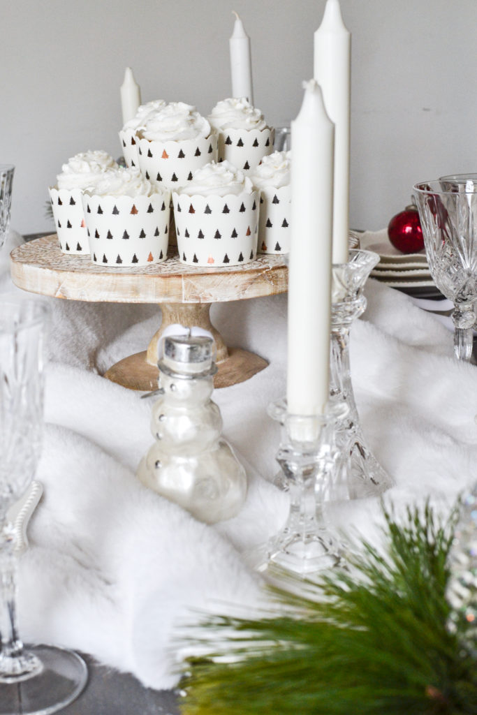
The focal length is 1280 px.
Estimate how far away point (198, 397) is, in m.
0.878
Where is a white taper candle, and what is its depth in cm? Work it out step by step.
Pixel: (309, 257)
Edge pixels: (306, 414), (312, 79)
Span in the image = √((312 - 306)² + (414 - 79)²) = 335 px
True span ≈ 20.4 cm
Distance from the camera = focal length · true span / span in the image = 1280 · 20.4 / 335 = 77.9 cm
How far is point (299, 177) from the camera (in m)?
0.769
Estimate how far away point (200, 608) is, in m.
0.788
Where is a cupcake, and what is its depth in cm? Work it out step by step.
Pixel: (216, 217)
Edge pixels: (215, 267), (218, 163)
Span in the image = √((218 - 215)² + (267 - 163)²) = 104 px
True span ≈ 8.6 cm
Distance from the camera = focal length · true span / span in the image = 1280 · 8.6 / 104 = 105.8 cm
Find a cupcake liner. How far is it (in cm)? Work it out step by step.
Pixel: (127, 229)
Edge pixels: (87, 228), (168, 229)
Span in the image = √((168 - 87)² + (229 - 228)²) = 81 px
True span ≈ 6.7 cm
Distance from the camera = focal length · true span / span in the image = 1280 · 6.7 / 81 = 105.9 cm
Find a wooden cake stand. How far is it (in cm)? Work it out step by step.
Pixel: (153, 288)
Edge pixels: (12, 270), (282, 292)
Span in the image = √((282 - 12)² + (292 - 270)²) = 271 px
True span ≈ 22.4 cm
Distance from the camera = focal length · true span / span in the image = 1280 · 22.4 / 271 = 105.8 cm
